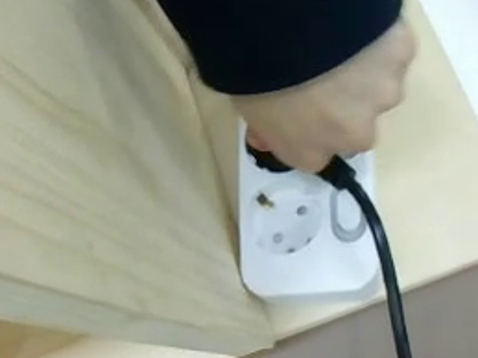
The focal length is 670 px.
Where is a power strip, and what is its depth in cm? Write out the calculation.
Pixel: (294, 220)
Opposite edges: (238, 214), (358, 211)
Apparent span = √((358 - 238)² + (214 - 211)²) = 120 px
True span ≈ 6.1 cm
Depth = focal length × true span / apparent span = 670 × 6.1 / 120 = 34.1 cm
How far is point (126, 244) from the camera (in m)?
0.189
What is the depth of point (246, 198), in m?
0.343
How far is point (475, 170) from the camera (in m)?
0.364
